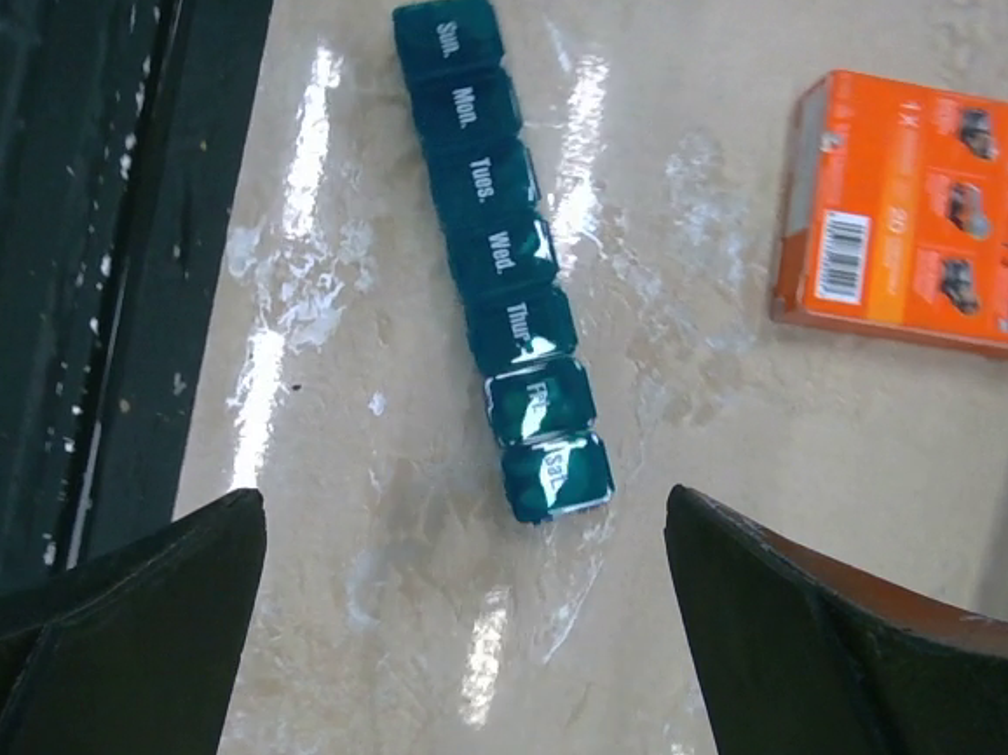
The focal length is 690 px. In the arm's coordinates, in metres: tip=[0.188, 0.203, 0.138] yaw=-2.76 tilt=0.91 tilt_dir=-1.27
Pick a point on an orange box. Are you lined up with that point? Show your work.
Orange box: pixel (897, 248)
Spot straight below the gripper: (435, 474)
Offset right in the image ≈ 0.181 m
Offset up in the image ≈ 0.091 m
Image right, in the arm's axes = (cos(yaw), sin(yaw)) = (cos(-2.76), sin(-2.76)) = (-0.928, -0.372)
Image up, in the arm's axes = (-sin(yaw), cos(yaw)) = (0.372, -0.928)
Move = offset right × image right + offset up × image up = 0.181 × (-0.928, -0.372) + 0.091 × (0.372, -0.928) = (-0.134, -0.152) m
Target = tip + move = (0.188, 0.203) + (-0.134, -0.152) = (0.054, 0.051) m
Length of the move = √((-0.134)² + (-0.152)²) = 0.203 m
Lined up (within 0.02 m)? 0.203 ≥ 0.02, so no
